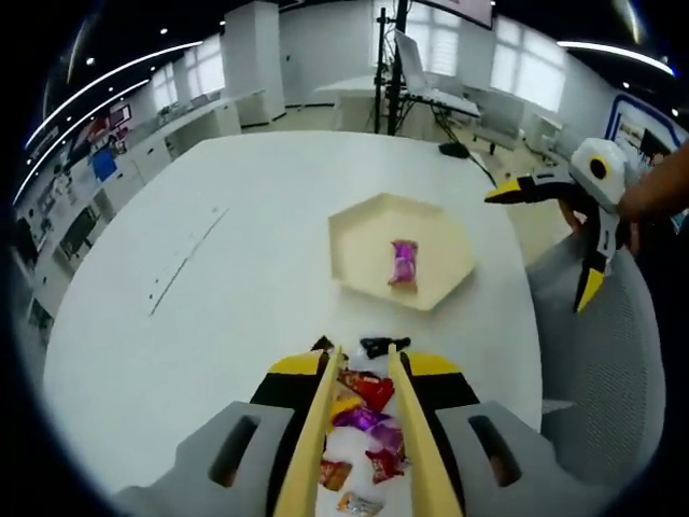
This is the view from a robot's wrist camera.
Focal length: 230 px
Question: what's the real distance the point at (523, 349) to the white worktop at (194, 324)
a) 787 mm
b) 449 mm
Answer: b) 449 mm

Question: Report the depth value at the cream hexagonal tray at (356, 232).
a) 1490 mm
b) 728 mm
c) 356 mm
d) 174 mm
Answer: c) 356 mm

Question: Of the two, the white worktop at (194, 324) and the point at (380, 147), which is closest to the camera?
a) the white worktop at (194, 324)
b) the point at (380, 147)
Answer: a) the white worktop at (194, 324)

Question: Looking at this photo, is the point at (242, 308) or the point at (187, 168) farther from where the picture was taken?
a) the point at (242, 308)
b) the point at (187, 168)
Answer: b) the point at (187, 168)

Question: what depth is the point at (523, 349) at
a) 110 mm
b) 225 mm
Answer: b) 225 mm

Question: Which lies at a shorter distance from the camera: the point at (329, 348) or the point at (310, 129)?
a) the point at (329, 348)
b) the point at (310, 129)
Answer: a) the point at (329, 348)

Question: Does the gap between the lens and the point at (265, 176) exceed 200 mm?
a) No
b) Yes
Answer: b) Yes

